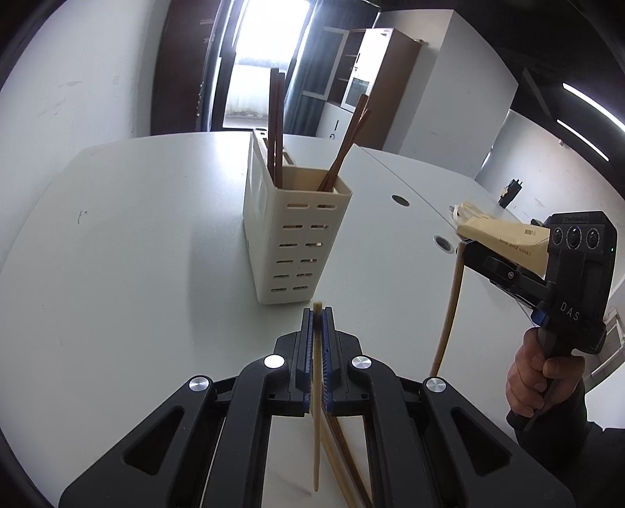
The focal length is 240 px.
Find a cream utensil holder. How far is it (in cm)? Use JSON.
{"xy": [291, 235], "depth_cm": 22.1}
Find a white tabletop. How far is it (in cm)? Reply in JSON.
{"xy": [137, 235], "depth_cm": 29.5}
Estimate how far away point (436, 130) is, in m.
2.064
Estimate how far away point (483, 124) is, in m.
2.119
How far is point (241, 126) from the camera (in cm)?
274.7
